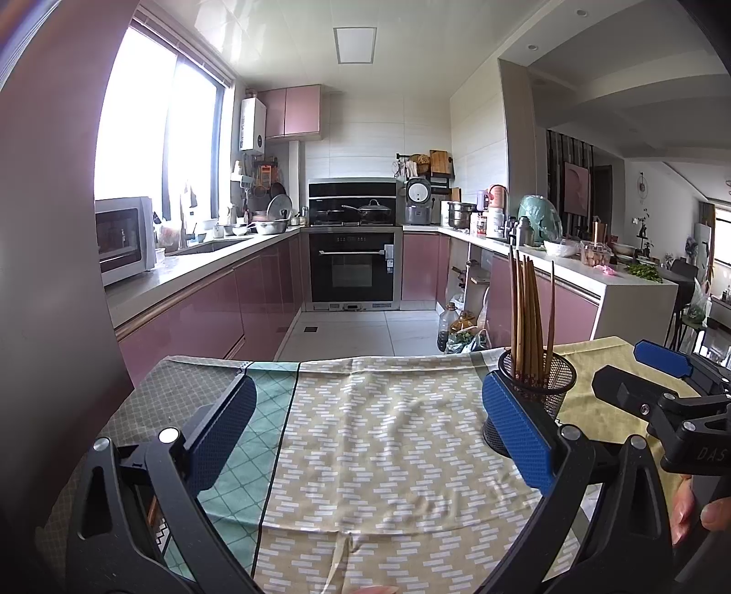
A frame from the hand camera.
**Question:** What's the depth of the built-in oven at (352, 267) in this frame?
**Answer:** The built-in oven at (352, 267) sits about 252.6 cm away.

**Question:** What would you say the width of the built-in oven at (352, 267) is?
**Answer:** Approximately 82.4 cm.

